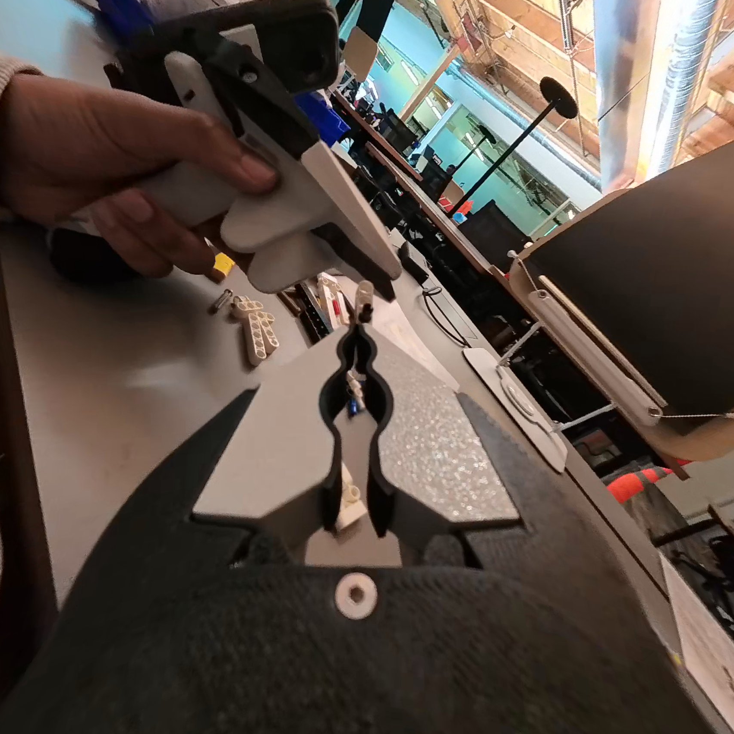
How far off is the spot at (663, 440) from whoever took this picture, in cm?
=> 42.3 centimetres.
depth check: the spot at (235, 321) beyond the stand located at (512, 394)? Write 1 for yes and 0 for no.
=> 0
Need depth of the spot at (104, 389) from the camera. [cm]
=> 14.1 centimetres.
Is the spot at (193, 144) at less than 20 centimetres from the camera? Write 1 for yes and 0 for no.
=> 1
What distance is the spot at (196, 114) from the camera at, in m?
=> 0.139 metres.
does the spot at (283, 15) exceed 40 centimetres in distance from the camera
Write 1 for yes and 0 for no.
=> 0
